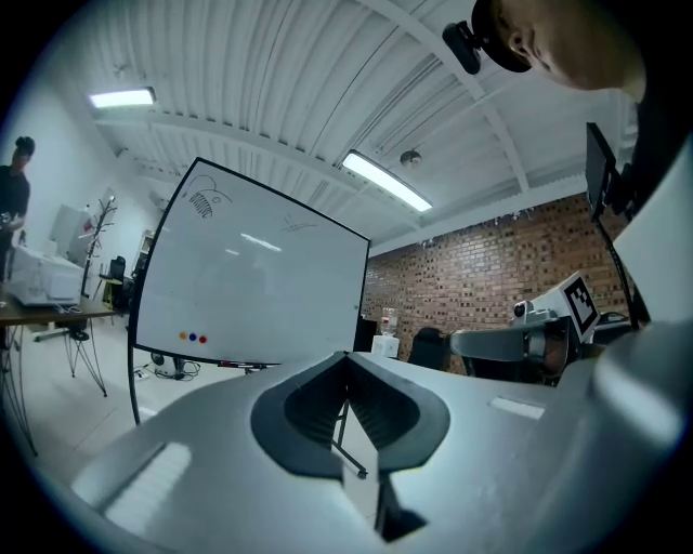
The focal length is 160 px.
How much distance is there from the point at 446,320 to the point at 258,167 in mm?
3439

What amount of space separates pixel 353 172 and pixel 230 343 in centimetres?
226.4

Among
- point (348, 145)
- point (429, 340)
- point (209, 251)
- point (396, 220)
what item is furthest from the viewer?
point (396, 220)

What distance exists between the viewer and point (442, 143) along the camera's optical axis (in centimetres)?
129.6

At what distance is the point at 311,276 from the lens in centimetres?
91.0

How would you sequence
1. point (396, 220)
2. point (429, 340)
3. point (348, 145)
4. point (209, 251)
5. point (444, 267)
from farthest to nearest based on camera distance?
point (396, 220), point (444, 267), point (429, 340), point (348, 145), point (209, 251)

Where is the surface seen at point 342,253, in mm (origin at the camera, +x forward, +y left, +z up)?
(1066, 31, 142)

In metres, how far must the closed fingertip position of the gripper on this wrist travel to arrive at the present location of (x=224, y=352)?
0.792

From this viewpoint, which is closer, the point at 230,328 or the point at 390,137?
the point at 230,328

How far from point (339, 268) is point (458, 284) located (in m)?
1.759

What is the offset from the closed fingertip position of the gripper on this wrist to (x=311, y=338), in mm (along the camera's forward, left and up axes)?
(770, 212, -303)

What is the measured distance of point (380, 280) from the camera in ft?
10.833

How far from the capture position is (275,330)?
2.484 feet

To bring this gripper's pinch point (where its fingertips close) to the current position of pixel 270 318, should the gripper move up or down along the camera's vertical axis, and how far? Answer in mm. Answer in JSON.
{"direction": "down", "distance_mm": 160}

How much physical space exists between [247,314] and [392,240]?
3.111 metres

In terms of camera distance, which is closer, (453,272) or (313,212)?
(313,212)

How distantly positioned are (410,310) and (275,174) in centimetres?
299.4

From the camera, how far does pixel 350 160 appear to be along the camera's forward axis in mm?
1350

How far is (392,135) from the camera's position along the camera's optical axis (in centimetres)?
137.6

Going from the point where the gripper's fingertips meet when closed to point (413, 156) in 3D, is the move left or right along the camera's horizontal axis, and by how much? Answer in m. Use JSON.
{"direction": "right", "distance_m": 0.584}

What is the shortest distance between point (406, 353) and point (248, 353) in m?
2.319

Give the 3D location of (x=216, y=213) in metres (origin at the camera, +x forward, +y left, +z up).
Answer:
(0.606, 0.601, 0.283)

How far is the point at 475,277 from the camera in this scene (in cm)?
173.7

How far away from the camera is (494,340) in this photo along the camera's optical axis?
0.390 ft

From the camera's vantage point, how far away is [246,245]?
0.697 meters

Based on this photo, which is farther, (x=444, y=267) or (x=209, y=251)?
(x=444, y=267)

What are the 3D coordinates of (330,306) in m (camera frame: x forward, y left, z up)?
(0.979, 0.101, -0.192)
